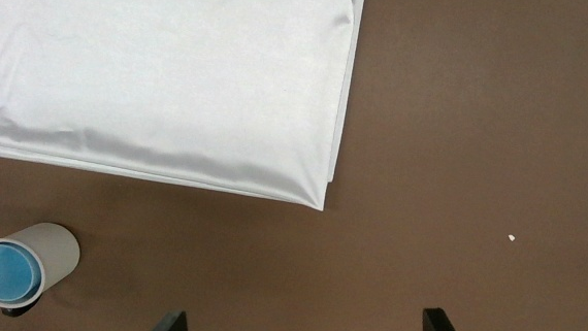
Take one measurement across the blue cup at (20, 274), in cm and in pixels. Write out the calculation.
True span ≈ 6.8 cm
Endpoints: (20, 246), (20, 299)
Apparent span = 299 − 246 = 53 px
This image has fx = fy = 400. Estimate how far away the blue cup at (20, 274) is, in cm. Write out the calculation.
Distance = focal length × true span / apparent span = 400 × 6.8 / 53 = 51.3 cm
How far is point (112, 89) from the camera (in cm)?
54.7
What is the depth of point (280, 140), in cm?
55.8
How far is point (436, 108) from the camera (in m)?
0.56
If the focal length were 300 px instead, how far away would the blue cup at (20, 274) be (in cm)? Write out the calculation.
Distance = focal length × true span / apparent span = 300 × 6.8 / 53 = 38.5 cm
